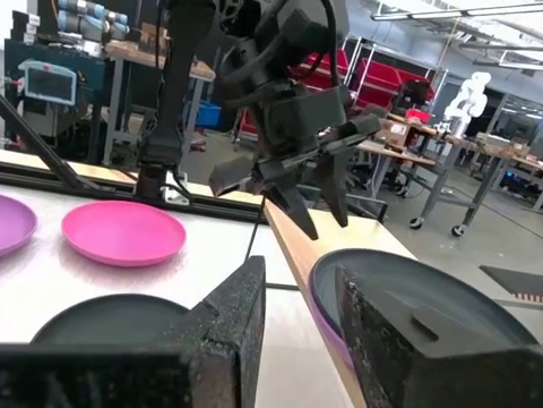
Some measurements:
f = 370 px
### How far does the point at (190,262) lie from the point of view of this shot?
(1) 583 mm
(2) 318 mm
1

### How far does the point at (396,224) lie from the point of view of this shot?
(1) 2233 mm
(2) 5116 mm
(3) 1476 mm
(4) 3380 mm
4

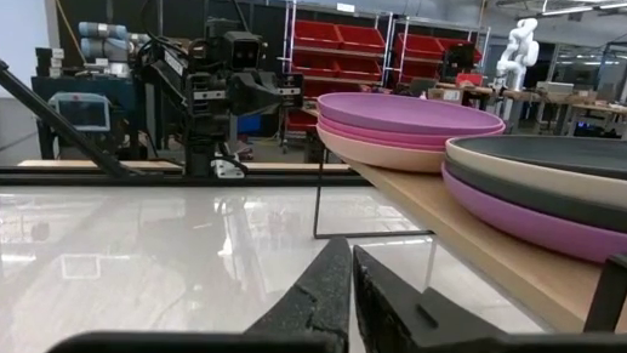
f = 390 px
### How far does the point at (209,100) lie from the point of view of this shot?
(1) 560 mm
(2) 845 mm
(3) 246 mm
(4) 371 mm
1

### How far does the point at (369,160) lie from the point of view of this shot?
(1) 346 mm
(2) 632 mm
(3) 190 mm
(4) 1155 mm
1

